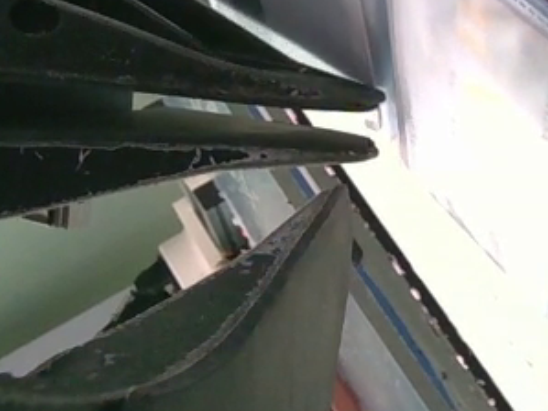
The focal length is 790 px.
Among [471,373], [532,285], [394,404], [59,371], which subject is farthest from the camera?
[394,404]

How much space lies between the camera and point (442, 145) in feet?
0.60

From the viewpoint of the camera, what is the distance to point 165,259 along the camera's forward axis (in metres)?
1.21

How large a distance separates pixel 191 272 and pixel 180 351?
1.11 meters

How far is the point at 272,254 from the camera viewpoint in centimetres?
11.3

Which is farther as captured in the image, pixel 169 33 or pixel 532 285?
pixel 169 33

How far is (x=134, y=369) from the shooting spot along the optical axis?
0.08m

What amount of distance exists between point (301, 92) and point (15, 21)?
0.06 m

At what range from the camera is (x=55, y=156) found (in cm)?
18.8

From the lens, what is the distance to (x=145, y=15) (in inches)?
8.09

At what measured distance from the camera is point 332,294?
0.424 ft

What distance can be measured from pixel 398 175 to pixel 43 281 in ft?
6.53

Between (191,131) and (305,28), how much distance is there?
1.61 inches

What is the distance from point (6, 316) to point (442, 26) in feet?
7.19

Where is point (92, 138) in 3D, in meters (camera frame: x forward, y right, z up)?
(0.188, -0.038, 0.015)

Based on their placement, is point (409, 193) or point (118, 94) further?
point (409, 193)

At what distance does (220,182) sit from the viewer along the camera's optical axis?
0.86 m

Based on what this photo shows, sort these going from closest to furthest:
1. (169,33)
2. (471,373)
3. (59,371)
(59,371), (169,33), (471,373)

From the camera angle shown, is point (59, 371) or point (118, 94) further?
point (118, 94)

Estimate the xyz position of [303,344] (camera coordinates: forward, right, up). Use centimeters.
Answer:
(10.7, 0.4, -1.8)

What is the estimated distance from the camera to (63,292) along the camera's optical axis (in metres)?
2.24

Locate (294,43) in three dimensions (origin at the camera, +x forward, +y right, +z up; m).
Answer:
(0.219, 0.006, 0.045)

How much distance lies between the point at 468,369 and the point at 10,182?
0.666 ft
